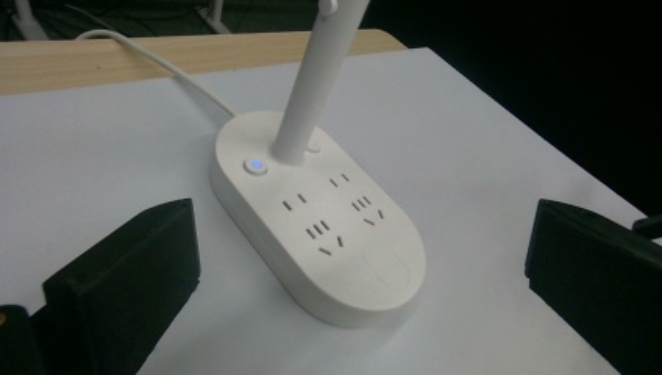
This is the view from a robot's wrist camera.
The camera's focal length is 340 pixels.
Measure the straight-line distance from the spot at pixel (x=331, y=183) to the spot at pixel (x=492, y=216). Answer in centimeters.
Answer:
My estimate is 19.6 cm.
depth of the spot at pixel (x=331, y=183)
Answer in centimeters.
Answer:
Looks like 24.3 cm.
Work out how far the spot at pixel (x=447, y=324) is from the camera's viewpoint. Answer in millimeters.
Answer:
Close to 243 mm.
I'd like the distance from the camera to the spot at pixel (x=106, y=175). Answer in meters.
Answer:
About 0.219 m from the camera.
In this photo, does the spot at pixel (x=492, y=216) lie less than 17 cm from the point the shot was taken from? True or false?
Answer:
False
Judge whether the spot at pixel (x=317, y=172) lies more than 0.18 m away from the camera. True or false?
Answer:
True
